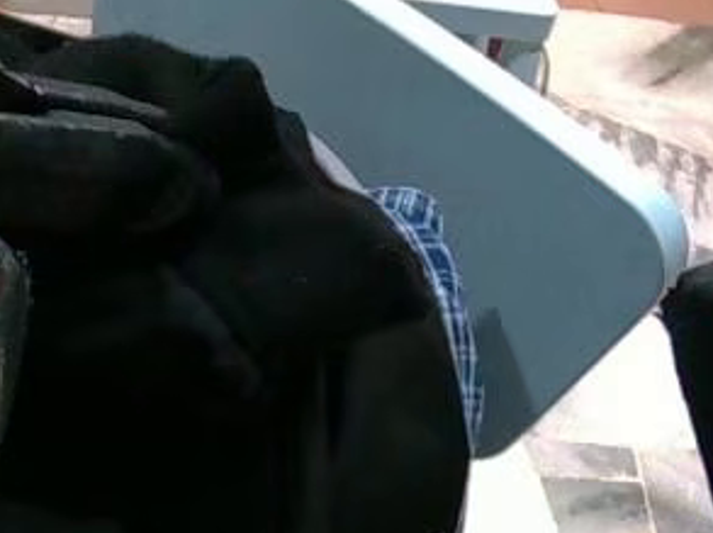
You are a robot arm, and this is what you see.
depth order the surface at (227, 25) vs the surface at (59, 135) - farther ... The surface at (227, 25).
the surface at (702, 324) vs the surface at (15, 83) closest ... The surface at (702, 324).
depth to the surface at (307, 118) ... 0.494 m.
